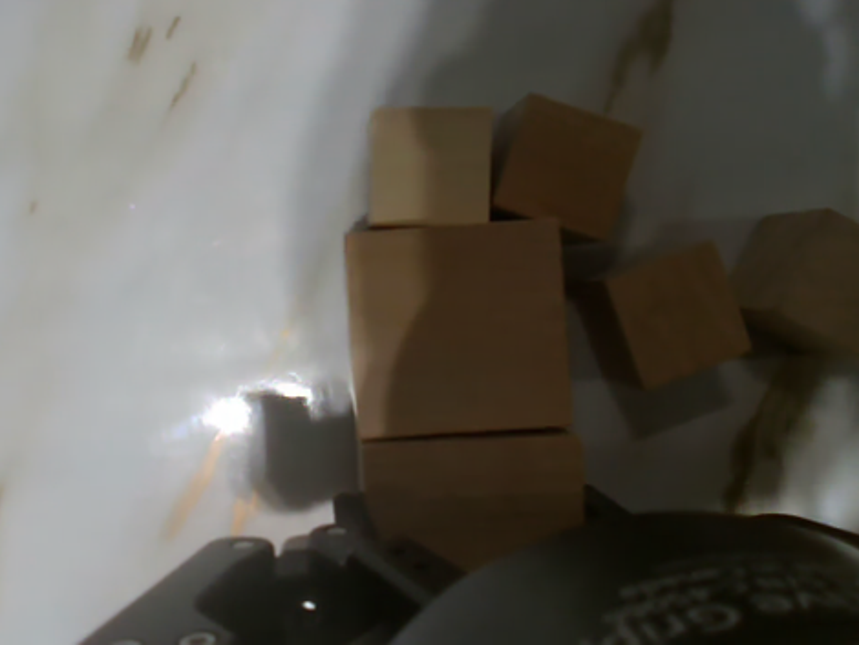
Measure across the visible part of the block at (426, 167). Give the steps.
Real size ≈ 3.0 cm
Edges: (370, 167), (490, 167)
Size in pixels = 490 − 370 = 120 px
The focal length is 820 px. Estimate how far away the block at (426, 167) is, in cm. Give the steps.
Depth = focal length × real size ÷ size in pixels = 820 × 3.0 ÷ 120 = 20.5 cm
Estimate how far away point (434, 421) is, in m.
0.191
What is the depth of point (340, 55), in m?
0.236
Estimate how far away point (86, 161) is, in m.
0.237
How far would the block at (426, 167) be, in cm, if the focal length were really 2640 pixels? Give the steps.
Depth = focal length × real size ÷ size in pixels = 2640 × 3.0 ÷ 120 = 66.0 cm
